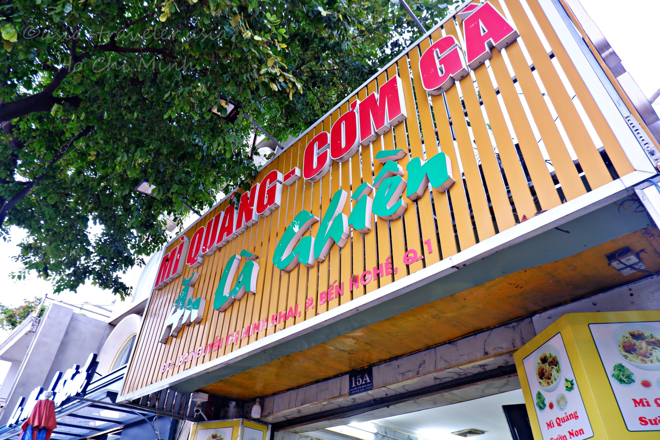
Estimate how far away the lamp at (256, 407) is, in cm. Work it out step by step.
Endpoints: (257, 398), (255, 419)
Actual size ≈ 19.9 cm
Size in the image = √((257 − 255)² + (419 − 398)²) = 21 px
Focal length ≈ 420 px
Distance = focal length × actual size ÷ size in the image = 420 × 19.9 ÷ 21 = 398.0 cm
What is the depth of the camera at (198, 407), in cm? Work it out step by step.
Endpoints: (205, 393), (204, 420)
Actual size ≈ 26.7 cm
Size in the image = √((205 − 204)² + (420 − 393)²) = 27 px
Distance = focal length × actual size ÷ size in the image = 420 × 26.7 ÷ 27 = 415.3 cm
